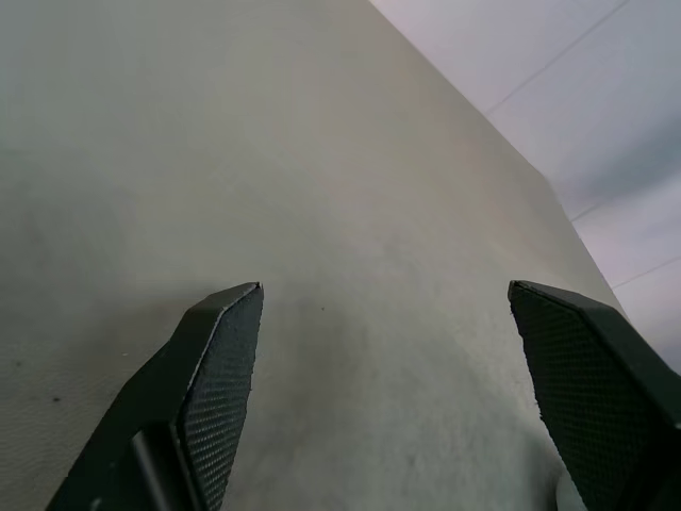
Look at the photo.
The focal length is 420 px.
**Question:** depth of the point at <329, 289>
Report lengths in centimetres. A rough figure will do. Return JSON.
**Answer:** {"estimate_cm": 16}

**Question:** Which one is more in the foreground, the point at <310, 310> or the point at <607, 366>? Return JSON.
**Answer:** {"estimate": "point at <607, 366>"}

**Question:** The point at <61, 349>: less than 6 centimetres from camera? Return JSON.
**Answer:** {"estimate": false}

